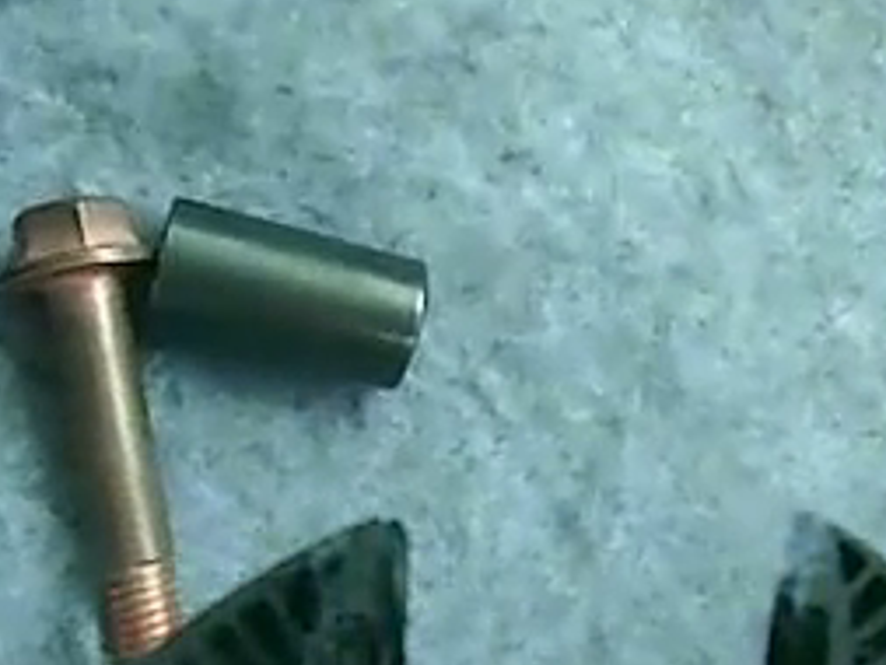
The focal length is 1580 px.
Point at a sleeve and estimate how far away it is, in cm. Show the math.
Location: (288, 292)
Endpoints: (154, 266), (419, 332)
Size in the image = √((419 - 154)² + (332 - 266)²) = 273 px
Actual size ≈ 3.4 cm
Distance from the camera = focal length × actual size / size in the image = 1580 × 3.4 / 273 = 19.7 cm
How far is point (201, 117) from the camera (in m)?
0.215
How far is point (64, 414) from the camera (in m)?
0.200
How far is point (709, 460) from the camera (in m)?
0.227
